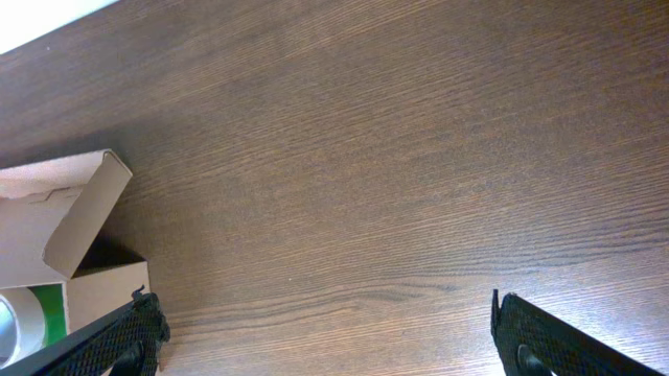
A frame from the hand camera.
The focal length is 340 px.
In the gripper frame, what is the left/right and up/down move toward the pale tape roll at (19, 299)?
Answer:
12.8 inches left, 7.1 inches down.
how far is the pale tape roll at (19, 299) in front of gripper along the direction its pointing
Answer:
About 7.7 inches.
